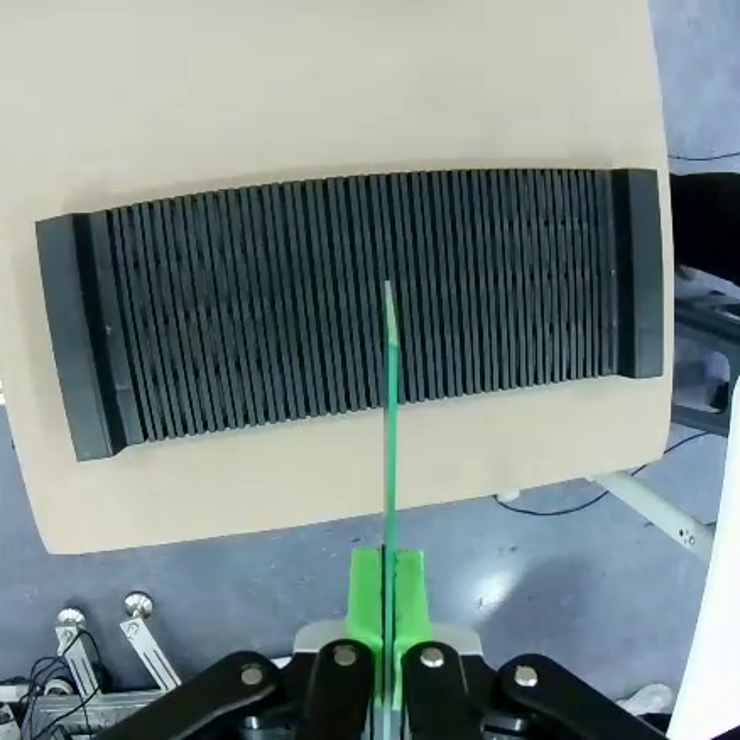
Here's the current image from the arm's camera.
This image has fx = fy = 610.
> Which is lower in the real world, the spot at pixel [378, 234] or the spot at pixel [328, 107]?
spot at pixel [328, 107]
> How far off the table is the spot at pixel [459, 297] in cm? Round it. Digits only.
2
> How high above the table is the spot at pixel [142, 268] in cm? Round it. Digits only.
2
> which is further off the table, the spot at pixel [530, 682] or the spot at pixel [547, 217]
spot at pixel [530, 682]
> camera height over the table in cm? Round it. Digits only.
47
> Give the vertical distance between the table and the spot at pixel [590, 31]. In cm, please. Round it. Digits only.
0
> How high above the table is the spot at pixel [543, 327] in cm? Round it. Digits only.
3
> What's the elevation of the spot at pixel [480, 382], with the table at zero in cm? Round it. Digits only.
2
